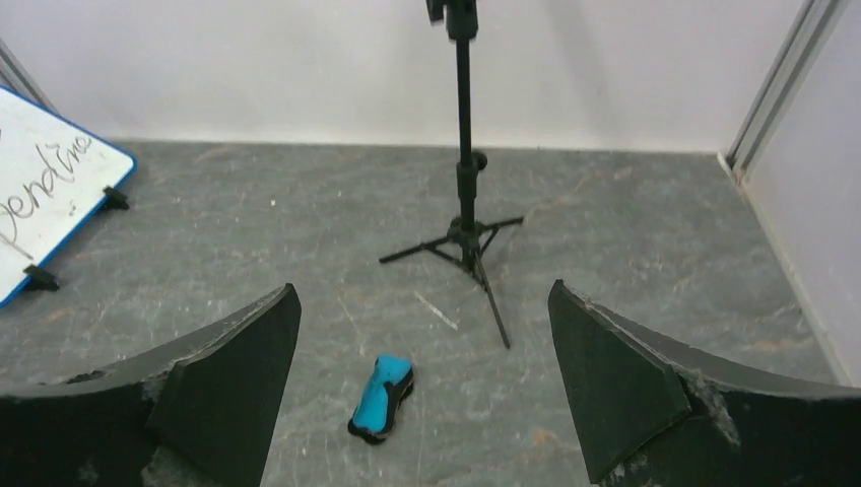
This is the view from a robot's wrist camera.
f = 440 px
Question: What is the separation between the fingertips and the blue eraser, in millimeters? Digits only.
Answer: 277

Question: What's the distance from my viewpoint to the stand @ (470,164), in millimeters? Digits only.
Answer: 404

Question: Is the stand @ (470,164) sitting left or right of the fingertips?
Answer: right

